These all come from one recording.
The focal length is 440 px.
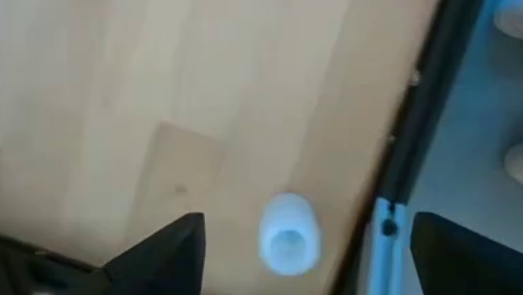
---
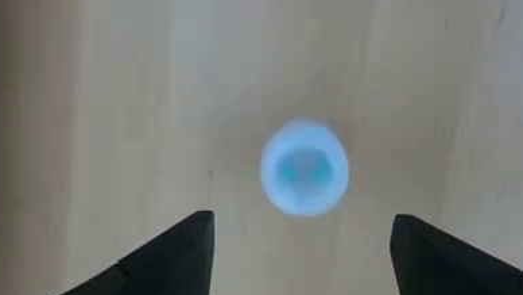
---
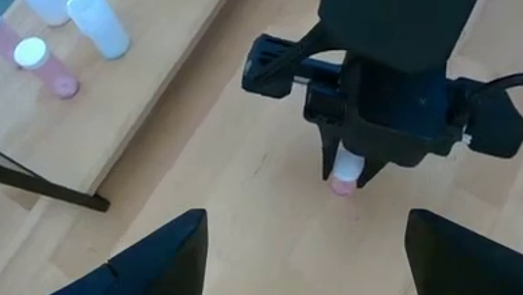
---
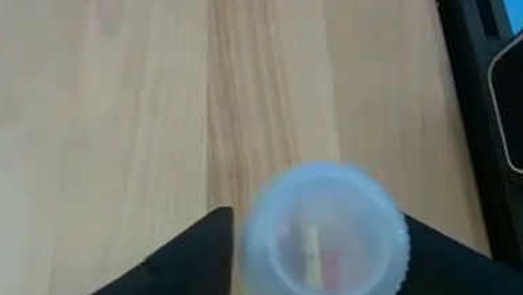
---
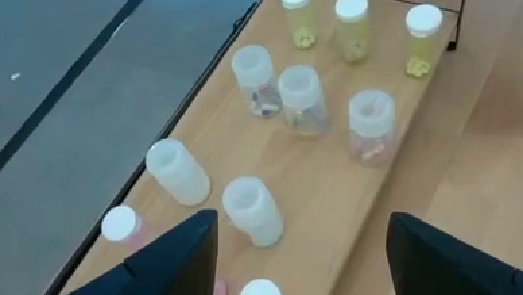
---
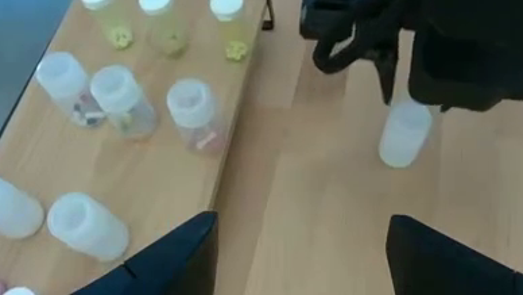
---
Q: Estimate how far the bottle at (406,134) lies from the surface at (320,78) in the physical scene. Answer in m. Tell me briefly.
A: The distance is about 0.12 metres.
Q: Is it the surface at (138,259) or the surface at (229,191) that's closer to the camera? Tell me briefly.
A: The surface at (138,259) is in front.
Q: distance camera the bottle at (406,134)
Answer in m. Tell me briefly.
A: 0.34 metres.
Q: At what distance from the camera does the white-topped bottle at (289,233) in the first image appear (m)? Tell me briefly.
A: 0.23 metres or so.
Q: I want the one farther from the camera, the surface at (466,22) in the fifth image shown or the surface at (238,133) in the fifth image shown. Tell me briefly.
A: The surface at (466,22) in the fifth image shown is deeper.
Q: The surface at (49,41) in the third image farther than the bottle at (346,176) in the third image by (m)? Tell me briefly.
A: 0.10 metres behind.
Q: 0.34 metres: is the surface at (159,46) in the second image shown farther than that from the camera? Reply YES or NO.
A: NO
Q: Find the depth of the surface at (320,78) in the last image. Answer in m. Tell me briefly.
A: The surface at (320,78) in the last image sits about 0.43 metres away.
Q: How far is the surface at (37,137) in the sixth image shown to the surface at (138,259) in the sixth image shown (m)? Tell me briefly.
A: Close to 0.34 metres.
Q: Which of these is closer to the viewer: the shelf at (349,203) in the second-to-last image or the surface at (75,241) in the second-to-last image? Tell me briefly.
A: That's the shelf at (349,203) in the second-to-last image.
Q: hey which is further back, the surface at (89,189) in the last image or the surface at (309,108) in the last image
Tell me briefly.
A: The surface at (309,108) in the last image is further.
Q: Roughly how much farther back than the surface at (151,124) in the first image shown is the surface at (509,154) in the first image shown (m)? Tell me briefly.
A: 0.79 metres.
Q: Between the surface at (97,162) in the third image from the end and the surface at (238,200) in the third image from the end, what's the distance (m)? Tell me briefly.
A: It's about 0.05 metres.
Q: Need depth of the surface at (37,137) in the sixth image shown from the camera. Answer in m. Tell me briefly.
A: Depth: 0.37 metres.
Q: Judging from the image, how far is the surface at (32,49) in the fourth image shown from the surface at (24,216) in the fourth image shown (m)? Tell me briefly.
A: The distance is about 0.06 metres.
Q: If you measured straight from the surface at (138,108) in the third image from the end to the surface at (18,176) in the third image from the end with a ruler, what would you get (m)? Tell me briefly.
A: Around 0.05 metres.
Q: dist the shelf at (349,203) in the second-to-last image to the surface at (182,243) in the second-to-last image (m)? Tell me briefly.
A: ~0.27 metres
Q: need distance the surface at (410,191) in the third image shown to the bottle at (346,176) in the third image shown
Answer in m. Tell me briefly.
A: That's roughly 0.09 metres.
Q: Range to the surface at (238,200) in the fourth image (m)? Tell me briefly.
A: I'd say 0.15 metres.
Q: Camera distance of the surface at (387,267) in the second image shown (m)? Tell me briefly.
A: About 0.21 metres.
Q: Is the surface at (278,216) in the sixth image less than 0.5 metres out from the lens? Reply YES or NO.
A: YES
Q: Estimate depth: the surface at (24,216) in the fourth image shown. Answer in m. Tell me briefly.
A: Approximately 0.14 metres.
